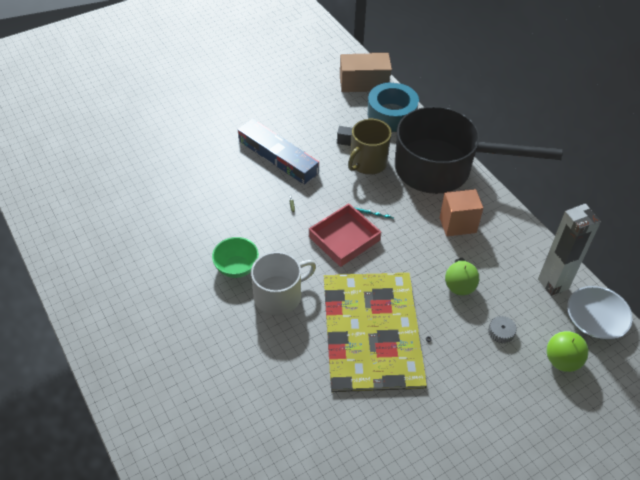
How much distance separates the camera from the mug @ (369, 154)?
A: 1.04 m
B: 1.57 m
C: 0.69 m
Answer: B
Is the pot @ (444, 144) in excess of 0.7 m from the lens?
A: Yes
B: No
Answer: A
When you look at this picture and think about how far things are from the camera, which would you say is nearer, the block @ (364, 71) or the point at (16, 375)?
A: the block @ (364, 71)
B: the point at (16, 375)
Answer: A
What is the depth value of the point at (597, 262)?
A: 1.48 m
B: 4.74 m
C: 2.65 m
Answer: C
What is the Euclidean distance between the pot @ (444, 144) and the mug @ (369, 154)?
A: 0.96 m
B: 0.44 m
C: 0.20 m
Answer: C
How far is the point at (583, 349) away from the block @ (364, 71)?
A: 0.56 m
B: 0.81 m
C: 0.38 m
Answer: B
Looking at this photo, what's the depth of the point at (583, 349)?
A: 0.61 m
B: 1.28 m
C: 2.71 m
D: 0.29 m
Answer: B
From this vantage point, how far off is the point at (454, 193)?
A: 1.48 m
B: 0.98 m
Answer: A
